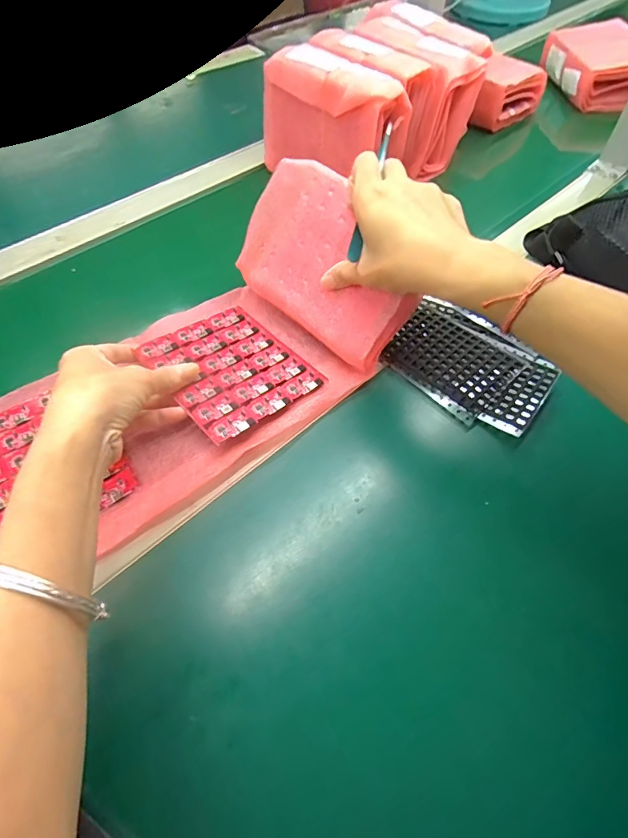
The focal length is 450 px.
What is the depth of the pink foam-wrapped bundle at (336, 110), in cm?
50.5
